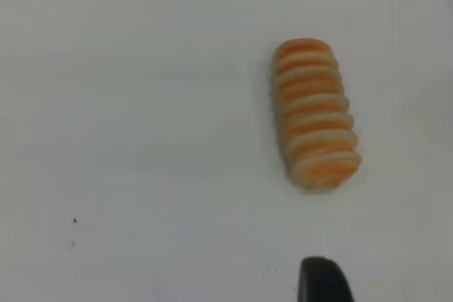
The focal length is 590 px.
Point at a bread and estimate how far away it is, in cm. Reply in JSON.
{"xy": [315, 113], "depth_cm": 51.7}
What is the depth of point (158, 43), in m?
0.588
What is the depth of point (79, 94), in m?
0.560
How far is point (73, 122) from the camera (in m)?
0.548
